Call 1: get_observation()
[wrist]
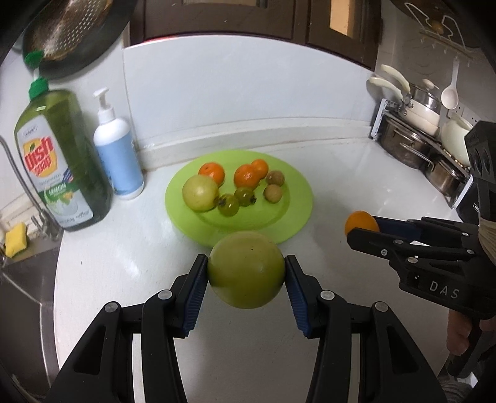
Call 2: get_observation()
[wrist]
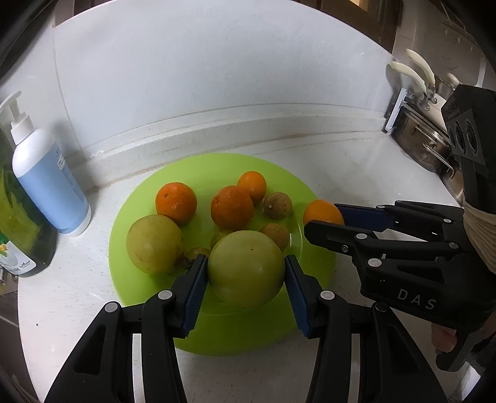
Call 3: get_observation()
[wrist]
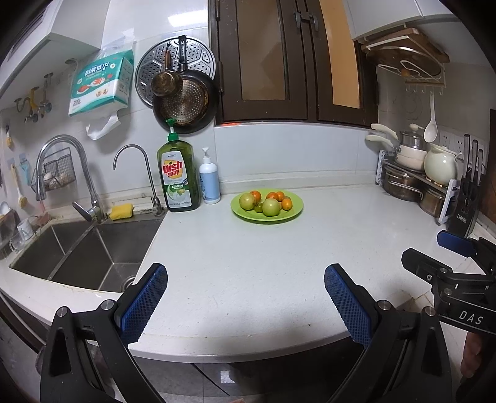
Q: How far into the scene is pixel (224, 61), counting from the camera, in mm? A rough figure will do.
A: ~550 millimeters
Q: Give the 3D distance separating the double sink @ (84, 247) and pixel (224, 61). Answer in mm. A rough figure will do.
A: ~858 millimeters
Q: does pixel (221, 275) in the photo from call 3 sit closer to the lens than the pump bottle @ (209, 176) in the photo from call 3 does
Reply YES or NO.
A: YES
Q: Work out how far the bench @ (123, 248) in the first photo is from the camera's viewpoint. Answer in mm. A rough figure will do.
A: ~218 millimeters
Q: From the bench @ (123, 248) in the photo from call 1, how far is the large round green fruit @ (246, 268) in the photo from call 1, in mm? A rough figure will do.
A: ~209 millimeters
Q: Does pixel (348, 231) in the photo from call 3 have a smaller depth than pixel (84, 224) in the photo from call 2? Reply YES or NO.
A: NO
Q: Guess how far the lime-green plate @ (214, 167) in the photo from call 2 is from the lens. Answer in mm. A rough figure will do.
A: ~228 millimeters
